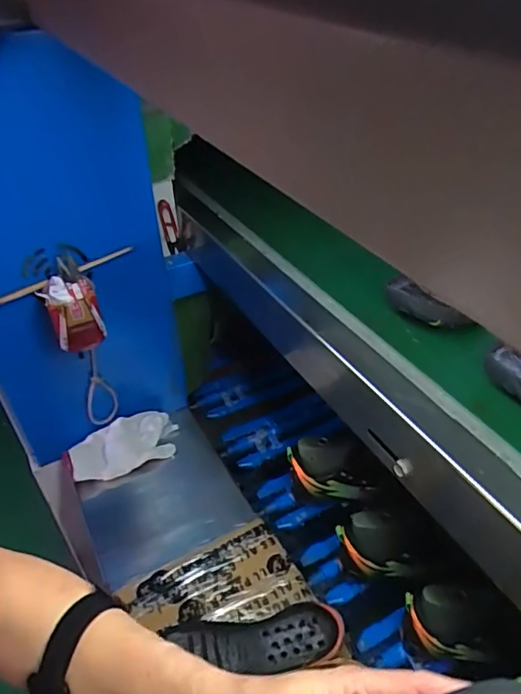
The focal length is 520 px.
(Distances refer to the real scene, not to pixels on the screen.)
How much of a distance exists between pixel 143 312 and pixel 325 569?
48.7 centimetres

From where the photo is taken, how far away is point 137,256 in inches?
30.02

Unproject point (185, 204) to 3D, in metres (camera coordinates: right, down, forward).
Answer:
(-0.113, -0.217, 0.795)

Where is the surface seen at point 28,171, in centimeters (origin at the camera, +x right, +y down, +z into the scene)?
(-46.0, -34.7, 104.4)

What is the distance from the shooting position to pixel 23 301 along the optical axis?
0.724 m

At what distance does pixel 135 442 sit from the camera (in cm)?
89.2

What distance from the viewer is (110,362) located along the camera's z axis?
884 mm

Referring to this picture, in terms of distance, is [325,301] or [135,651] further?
[325,301]

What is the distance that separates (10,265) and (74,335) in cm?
81.7

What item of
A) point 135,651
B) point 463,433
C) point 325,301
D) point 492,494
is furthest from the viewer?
point 325,301

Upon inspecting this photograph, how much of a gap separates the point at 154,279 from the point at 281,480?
39.5 cm

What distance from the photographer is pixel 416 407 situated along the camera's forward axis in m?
0.461

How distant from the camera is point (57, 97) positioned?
736 mm

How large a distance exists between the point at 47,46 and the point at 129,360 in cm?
47.3

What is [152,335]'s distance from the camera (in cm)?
89.1

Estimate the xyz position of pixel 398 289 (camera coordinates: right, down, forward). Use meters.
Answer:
(0.143, -0.059, 0.534)

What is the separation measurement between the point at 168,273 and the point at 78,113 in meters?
0.254

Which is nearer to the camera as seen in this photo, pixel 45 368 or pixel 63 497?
pixel 45 368

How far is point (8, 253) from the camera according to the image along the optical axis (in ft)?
4.430

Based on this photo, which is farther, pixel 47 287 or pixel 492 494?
pixel 47 287

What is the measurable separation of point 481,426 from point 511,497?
7.3 cm

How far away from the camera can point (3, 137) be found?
3.209 feet

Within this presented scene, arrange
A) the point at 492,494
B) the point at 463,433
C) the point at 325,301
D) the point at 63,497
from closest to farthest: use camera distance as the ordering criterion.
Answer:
the point at 492,494
the point at 463,433
the point at 325,301
the point at 63,497
